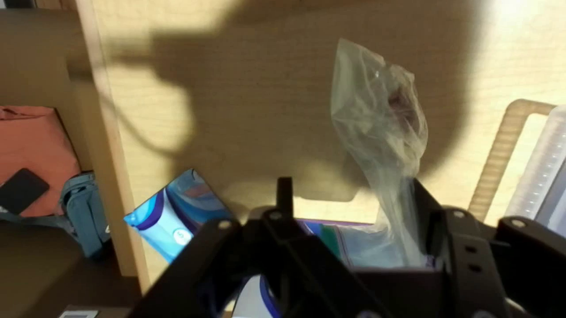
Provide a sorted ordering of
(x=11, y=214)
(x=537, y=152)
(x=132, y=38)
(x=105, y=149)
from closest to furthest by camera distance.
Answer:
(x=537, y=152) → (x=132, y=38) → (x=105, y=149) → (x=11, y=214)

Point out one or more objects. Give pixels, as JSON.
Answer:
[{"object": "plastic bag", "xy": [384, 141]}]

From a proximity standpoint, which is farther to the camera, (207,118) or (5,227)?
(5,227)

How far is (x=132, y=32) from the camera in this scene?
0.291m

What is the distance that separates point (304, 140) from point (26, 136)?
2.154ft

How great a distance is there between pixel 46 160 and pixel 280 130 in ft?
2.082

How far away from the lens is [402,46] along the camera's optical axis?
26.5 cm

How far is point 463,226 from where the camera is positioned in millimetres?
115

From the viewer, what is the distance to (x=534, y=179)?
0.256 meters

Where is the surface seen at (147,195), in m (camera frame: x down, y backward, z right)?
(0.040, -0.366, -0.156)

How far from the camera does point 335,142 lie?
30.7 centimetres

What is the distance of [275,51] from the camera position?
281mm

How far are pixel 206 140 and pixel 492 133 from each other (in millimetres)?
265

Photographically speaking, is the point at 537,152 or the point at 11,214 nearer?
the point at 537,152

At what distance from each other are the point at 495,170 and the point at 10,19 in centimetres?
88.6

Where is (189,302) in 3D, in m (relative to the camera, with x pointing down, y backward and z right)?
(0.036, -0.082, -0.024)

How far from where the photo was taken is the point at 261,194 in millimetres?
341

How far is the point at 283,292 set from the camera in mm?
106
